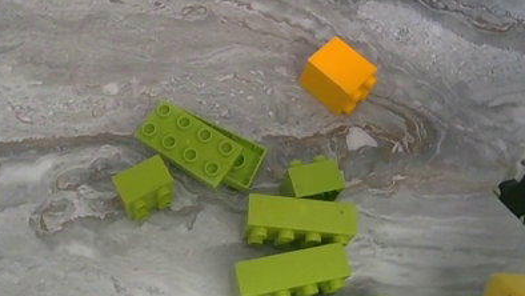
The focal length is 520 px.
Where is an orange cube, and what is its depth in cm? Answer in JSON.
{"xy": [337, 75], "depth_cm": 35.6}
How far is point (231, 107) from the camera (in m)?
0.375
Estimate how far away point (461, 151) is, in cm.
36.9
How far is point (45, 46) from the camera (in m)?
0.391
